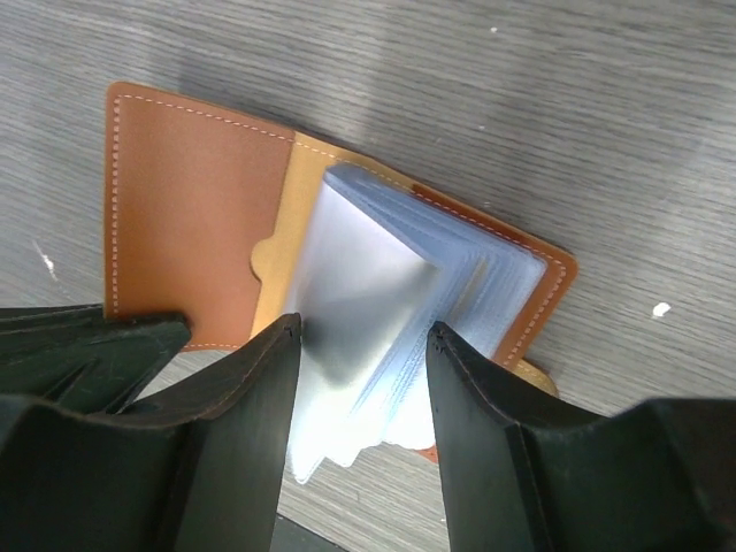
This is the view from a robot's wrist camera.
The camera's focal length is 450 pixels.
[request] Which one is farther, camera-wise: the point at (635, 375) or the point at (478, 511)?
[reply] the point at (635, 375)
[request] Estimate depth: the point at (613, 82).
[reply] 11.7 cm
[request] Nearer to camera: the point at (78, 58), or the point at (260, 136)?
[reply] the point at (260, 136)
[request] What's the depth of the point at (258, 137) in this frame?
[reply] 14.8 cm
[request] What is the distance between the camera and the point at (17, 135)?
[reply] 20.5 cm
